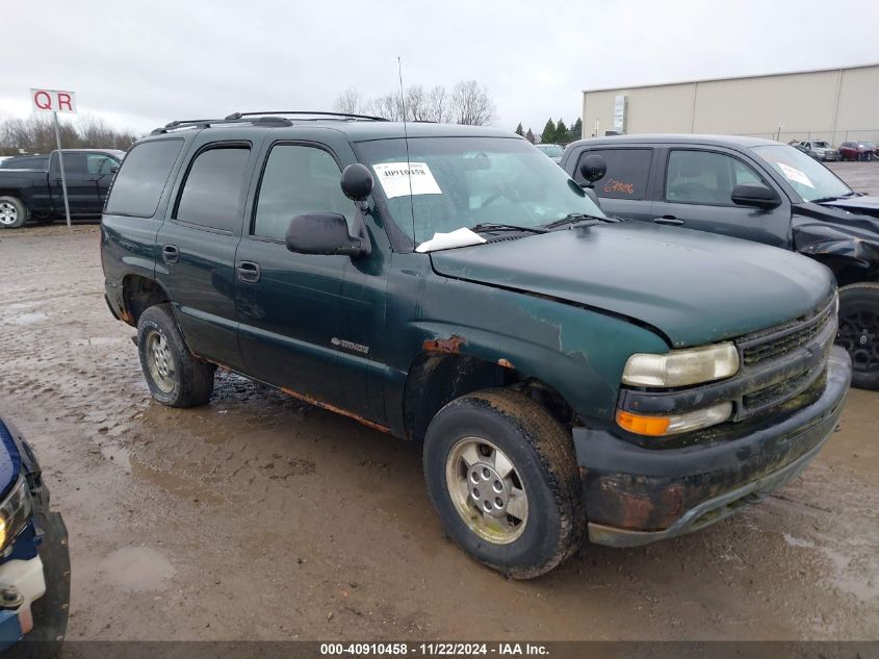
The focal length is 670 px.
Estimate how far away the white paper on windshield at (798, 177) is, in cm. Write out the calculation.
Edges: (777, 163), (814, 187)
Real size ~ 35.9 cm
Apparent size = sqrt((814 - 777)**2 + (187 - 163)**2) = 44 px
Depth = focal length * real size / apparent size = 670 * 35.9 / 44 = 546.7 cm
